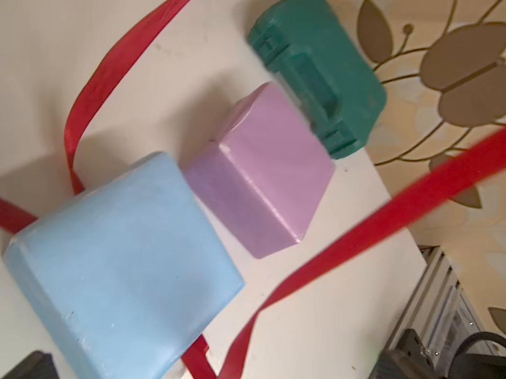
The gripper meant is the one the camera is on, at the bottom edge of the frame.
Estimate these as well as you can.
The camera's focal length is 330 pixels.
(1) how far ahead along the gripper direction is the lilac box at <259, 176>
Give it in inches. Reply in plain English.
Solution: Measured along the approach axis, the fingertips are short of the lilac box at <259, 176> by 9.2in.
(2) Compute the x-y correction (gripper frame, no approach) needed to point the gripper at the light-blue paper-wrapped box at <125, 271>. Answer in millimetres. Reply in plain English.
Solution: To line the gripper up with the light-blue paper-wrapped box at <125, 271> in its own frame, it should move 65mm left and 69mm down.
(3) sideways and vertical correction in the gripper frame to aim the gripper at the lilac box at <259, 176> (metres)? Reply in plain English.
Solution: The sideways and vertical offset from the gripper's axis to the lilac box at <259, 176> is 0.042m right and 0.057m down.
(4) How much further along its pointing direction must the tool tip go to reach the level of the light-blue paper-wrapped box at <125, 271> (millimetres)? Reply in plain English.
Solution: In the pointing direction, the distance still to close between the jaws and the light-blue paper-wrapped box at <125, 271> is 118mm.
